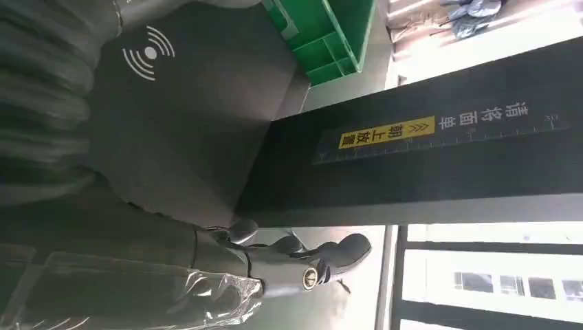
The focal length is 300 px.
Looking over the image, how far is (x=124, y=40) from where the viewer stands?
0.246 metres
